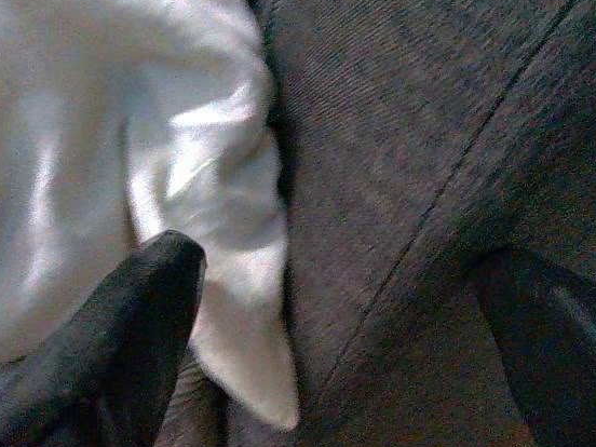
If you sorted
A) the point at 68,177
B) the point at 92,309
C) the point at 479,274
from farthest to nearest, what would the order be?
the point at 68,177 → the point at 479,274 → the point at 92,309

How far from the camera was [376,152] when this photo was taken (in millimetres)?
108

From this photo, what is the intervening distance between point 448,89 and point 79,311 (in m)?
0.08

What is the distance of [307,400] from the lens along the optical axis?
136 millimetres

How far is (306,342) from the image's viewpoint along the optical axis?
135mm

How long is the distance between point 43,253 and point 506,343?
0.12 m

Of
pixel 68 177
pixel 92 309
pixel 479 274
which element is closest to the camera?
pixel 92 309

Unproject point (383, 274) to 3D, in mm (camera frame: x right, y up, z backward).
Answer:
(20, -12, -103)

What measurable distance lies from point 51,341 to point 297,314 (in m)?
0.09

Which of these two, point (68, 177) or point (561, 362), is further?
point (68, 177)

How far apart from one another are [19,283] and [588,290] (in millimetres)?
139

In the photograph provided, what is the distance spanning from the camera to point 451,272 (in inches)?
3.81

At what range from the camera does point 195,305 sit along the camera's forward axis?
0.10m

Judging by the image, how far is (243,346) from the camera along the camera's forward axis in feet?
0.42

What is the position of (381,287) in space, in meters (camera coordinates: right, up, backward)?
(0.020, -0.015, -0.105)

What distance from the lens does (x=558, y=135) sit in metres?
0.08

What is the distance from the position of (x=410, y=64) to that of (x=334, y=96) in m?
0.03

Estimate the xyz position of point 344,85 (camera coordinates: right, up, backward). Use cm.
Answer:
(1.3, 3.7, -12.1)

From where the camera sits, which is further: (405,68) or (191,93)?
(191,93)

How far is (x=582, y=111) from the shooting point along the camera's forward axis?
0.250 feet

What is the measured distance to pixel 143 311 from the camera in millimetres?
68

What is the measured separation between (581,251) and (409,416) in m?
0.07

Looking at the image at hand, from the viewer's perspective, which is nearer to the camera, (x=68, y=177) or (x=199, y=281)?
(x=199, y=281)
